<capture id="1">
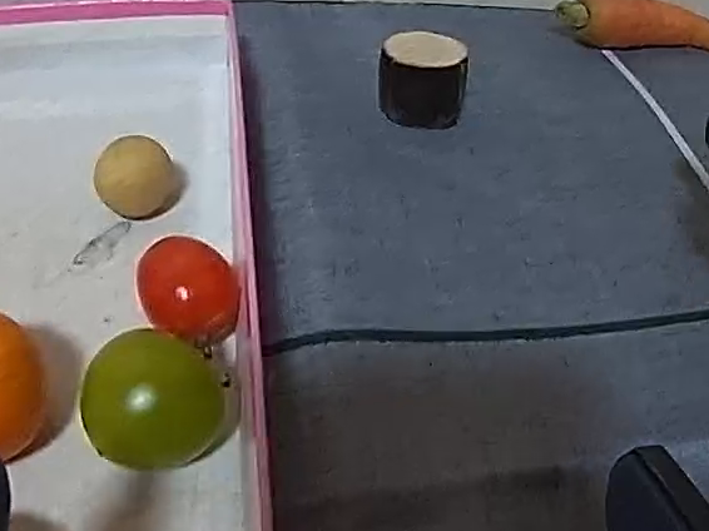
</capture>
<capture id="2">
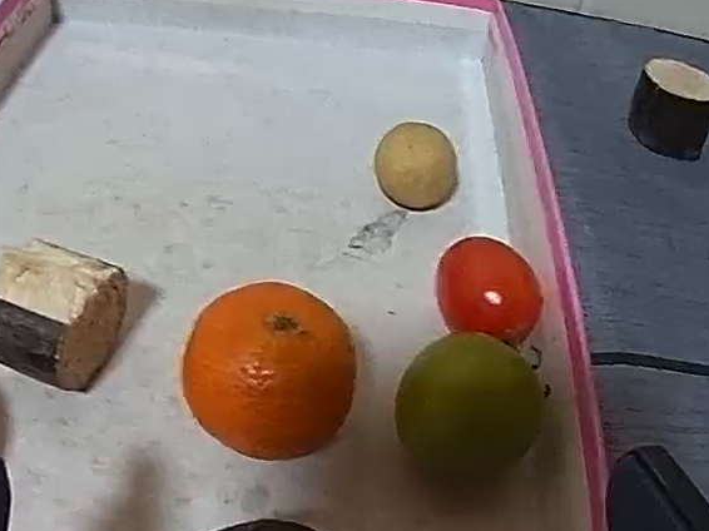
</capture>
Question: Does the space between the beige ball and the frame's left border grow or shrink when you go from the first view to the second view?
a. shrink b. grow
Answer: b. grow

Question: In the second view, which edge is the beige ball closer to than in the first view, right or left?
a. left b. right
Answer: b. right

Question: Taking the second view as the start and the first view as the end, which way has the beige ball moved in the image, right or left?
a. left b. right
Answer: a. left

